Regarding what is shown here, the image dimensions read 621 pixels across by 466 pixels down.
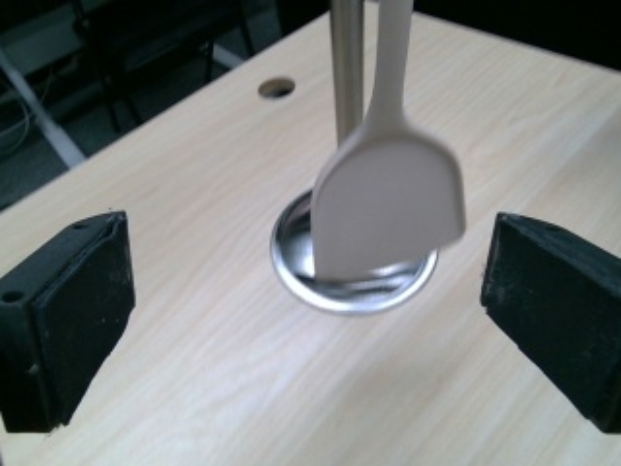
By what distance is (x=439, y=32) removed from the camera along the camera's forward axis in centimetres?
58.0

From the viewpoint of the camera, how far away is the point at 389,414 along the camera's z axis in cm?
29.8

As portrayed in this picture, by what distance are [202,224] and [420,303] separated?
21.8 cm

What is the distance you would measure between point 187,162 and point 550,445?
1.356ft

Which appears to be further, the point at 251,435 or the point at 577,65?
the point at 577,65

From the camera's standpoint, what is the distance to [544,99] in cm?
48.0

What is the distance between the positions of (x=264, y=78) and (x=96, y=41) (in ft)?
2.619

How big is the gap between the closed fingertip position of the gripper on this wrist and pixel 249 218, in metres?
0.310

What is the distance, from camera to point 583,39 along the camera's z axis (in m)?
0.763

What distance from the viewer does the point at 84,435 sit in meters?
0.301

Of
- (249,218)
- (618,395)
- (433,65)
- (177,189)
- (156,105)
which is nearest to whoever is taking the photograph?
(618,395)

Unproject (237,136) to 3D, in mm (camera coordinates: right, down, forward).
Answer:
(-86, -113, 491)

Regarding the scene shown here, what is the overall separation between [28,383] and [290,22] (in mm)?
1381

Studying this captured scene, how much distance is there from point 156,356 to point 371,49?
46.6cm

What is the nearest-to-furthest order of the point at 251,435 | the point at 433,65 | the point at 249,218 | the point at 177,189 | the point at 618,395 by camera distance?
the point at 618,395 → the point at 251,435 → the point at 249,218 → the point at 177,189 → the point at 433,65

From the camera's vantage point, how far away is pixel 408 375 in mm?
314

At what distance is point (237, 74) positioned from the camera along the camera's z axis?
570 mm

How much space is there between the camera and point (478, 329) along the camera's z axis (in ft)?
1.084

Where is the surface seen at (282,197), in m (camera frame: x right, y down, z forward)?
(-0.029, -0.036, 0.428)

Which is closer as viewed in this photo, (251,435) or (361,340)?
(251,435)

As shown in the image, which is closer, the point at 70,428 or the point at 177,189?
the point at 70,428

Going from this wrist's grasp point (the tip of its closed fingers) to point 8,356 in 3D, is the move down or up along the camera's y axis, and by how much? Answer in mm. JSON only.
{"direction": "down", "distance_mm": 17}

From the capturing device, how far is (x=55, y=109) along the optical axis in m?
1.691

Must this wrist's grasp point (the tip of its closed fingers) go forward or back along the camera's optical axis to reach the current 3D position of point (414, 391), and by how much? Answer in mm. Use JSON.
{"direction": "forward", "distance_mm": 195}

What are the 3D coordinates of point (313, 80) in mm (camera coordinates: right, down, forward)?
(3, -196, 544)

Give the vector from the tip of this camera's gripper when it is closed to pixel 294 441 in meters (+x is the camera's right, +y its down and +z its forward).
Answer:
(-0.013, 0.143, 0.180)

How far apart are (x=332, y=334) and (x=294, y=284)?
5.6cm
